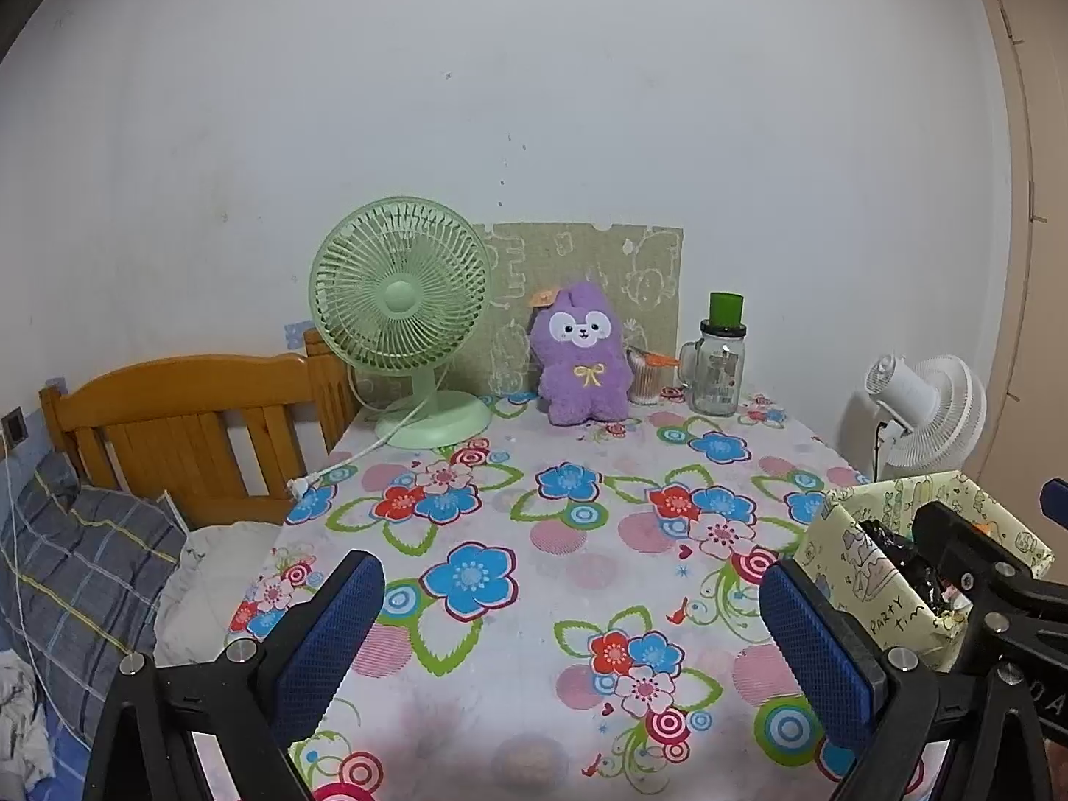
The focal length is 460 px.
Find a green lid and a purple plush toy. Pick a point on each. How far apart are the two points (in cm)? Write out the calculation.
Green lid: at (726, 310), depth ≈ 62.4 cm
Purple plush toy: at (585, 362), depth ≈ 63.6 cm
Gap in the image plane ≈ 22.4 cm
Depth gap = 63.6 - 62.4 = 1.2 cm
Distance = sqrt(gap in the image plane^2 + depth gap^2) = sqrt(22.4^2 + 1.2^2) = 22.4 cm
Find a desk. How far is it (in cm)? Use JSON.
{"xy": [535, 619], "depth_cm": 33.0}
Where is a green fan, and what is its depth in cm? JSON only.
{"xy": [402, 323], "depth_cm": 47.4}
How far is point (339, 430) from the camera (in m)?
0.699
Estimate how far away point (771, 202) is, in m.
0.685
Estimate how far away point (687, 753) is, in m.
0.220
